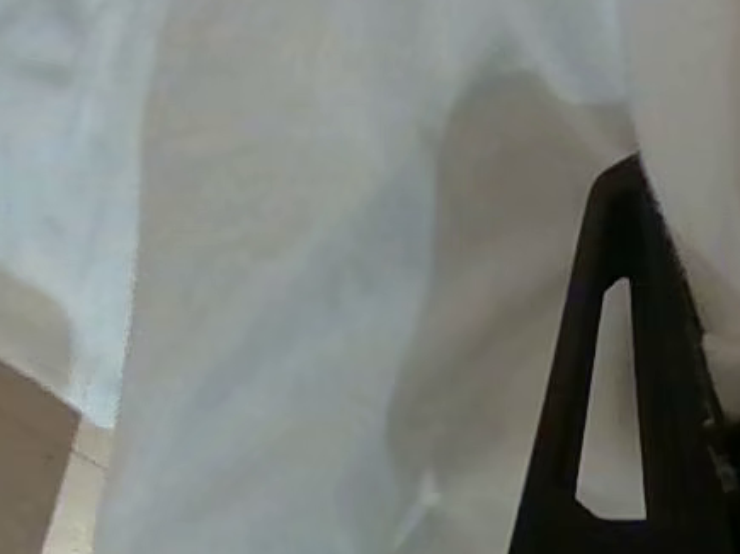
* **measured depth of the surface at <104, 119> (cm):** 33.5
* **camera proximity the surface at <46, 318> vs the surface at <17, 407>:** surface at <46, 318>
* **d(the surface at <104, 119>, the surface at <38, 245>) (cm):** 4.8
* **the surface at <55, 452>-the surface at <94, 170> closer to camera:** surface at <94, 170>
* **camera depth of the surface at <38, 245> (cm):** 35.7
* **range the surface at <46, 318> to the surface at <55, 452> (cm):** 90.6
